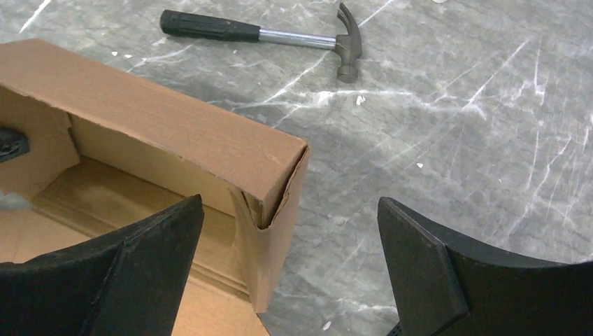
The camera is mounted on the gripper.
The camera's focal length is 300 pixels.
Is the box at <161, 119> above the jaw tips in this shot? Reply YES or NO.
YES.
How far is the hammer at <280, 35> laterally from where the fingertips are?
1.3 cm to the left.
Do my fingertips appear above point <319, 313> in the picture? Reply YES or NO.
YES.
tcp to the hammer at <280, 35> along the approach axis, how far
Around 16.6 cm.
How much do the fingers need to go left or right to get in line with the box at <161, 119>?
5.8 cm to the left.
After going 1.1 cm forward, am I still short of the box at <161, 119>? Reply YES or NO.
YES.
